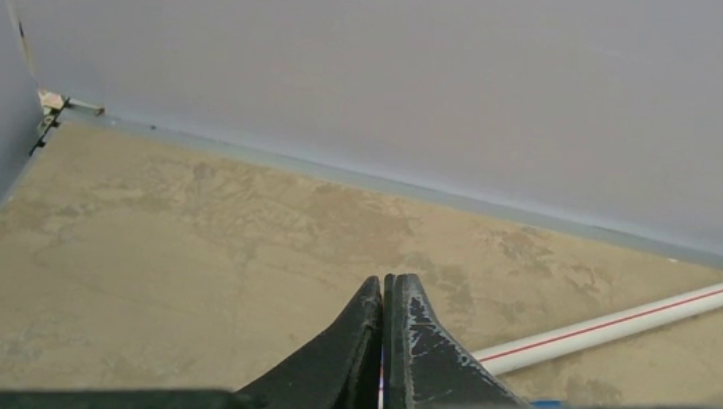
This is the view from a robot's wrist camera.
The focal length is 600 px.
Q1. the camera and the point at [196, 2] more than 30 cm apart?
A1. Yes.

Q2. How much distance separates the camera from the point at [456, 195]?
A2. 66.1 cm.

Q3. Give me the depth of the point at [702, 191].
A3. 60.4 cm.

Q4. I'd like the distance from the camera to the point at [564, 324].
A4. 58.5 cm.

Q5. what's the real distance the point at [702, 191] to the point at [73, 83]
A5. 66.8 cm.

Q6. How far does the camera sit from the point at [582, 351]?
A6. 56.9 cm.

